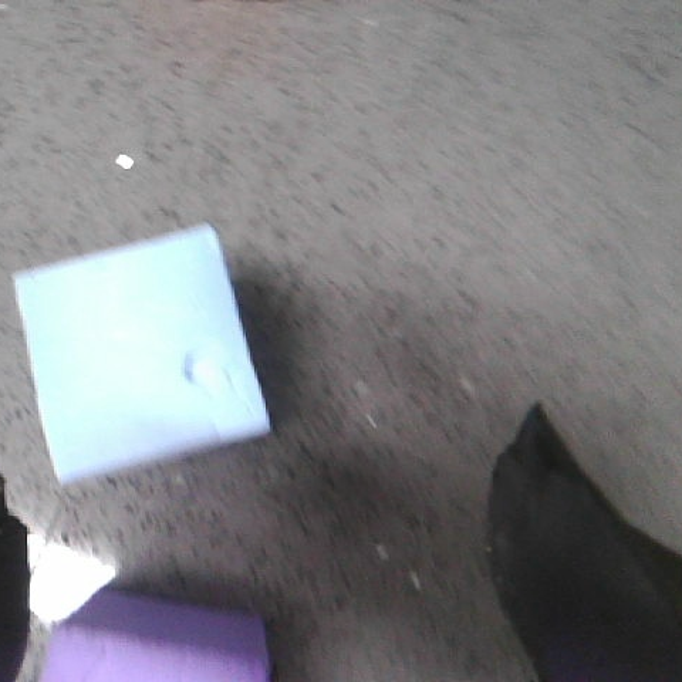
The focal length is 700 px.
Operator: Give the fingertip-relative position of the purple cube, gripper frame.
Robot: Left: 3.2cm, down: 6.8cm, forward: 4.3cm
